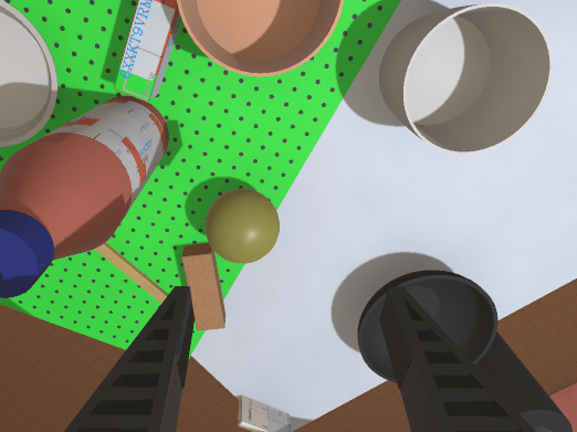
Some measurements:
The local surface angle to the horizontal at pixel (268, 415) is 90 deg.
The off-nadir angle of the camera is 27 deg.
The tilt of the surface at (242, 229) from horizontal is 23 deg.
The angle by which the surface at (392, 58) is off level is 86 deg.
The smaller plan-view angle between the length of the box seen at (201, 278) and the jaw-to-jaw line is 83 deg.
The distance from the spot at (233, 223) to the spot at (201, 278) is 8 cm.
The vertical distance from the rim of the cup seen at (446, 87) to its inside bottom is 6 cm.
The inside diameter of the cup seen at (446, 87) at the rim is 8 cm.
